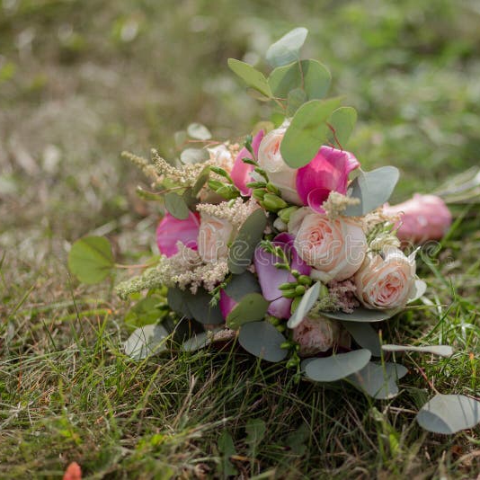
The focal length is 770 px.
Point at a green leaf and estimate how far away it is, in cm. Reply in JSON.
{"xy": [362, 315], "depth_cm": 61.1}
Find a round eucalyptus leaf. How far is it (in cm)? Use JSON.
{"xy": [421, 349], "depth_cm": 58.2}
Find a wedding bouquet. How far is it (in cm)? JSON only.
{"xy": [284, 247], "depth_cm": 61.6}
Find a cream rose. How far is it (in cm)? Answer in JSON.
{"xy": [278, 165], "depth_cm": 58.6}
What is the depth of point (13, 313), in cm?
68.7
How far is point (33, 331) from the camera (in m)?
0.71
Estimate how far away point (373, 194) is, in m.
0.59
